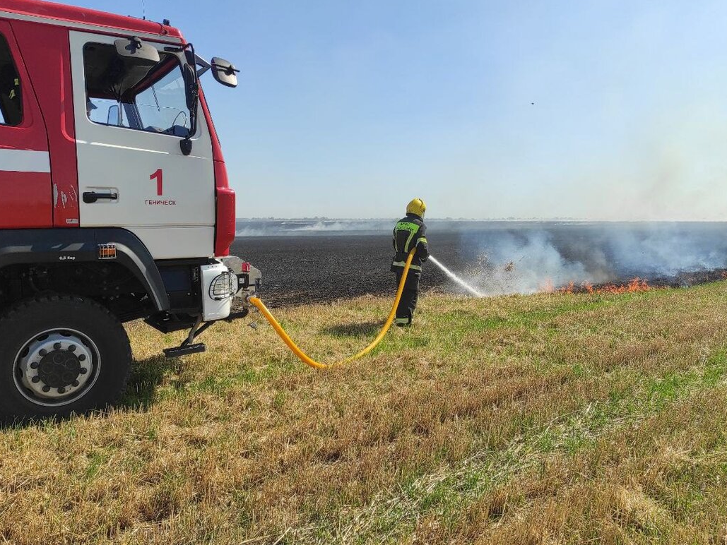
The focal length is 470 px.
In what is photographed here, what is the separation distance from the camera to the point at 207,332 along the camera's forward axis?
8.32 m

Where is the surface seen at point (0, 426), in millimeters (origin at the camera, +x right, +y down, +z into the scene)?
(-3108, 1315, 4027)

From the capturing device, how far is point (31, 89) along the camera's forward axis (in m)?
3.97

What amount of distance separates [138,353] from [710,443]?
6.78m

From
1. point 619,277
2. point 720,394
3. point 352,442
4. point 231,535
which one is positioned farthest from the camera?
point 619,277

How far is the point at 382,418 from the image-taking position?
441 cm

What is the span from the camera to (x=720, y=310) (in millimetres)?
9913

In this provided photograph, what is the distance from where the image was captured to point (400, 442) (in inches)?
153

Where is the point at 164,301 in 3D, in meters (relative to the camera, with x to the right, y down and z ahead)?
(-1.93, 0.28, 4.55)

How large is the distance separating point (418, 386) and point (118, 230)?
355cm

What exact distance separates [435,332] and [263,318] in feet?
12.8

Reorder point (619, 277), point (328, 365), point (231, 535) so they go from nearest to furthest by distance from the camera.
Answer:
point (231, 535) → point (328, 365) → point (619, 277)

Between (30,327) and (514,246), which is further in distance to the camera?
(514,246)

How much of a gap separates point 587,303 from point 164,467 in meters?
10.2

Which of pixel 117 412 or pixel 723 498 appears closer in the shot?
pixel 723 498

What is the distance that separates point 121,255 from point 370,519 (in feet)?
10.2

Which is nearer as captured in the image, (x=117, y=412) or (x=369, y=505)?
(x=369, y=505)

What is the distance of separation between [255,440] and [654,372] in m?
4.84

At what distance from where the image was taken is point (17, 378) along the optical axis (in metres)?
4.08

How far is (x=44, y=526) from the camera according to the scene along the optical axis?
2745 mm

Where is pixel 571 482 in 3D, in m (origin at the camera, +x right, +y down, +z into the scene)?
(1.44, 1.45, 3.29)

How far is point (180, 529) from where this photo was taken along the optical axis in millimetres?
2770

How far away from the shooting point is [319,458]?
3765mm
